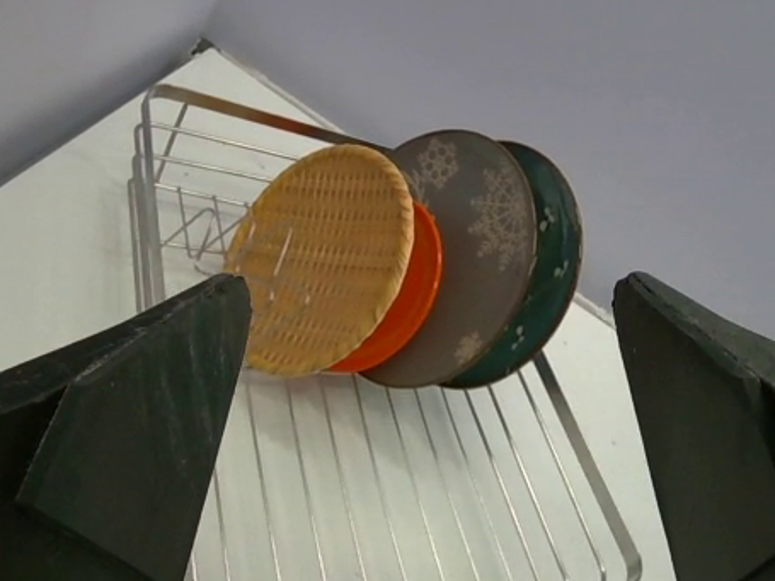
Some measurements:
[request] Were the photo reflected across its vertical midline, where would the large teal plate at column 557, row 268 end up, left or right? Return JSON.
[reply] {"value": "left"}
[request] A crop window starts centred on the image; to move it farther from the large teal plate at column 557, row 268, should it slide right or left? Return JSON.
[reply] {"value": "left"}
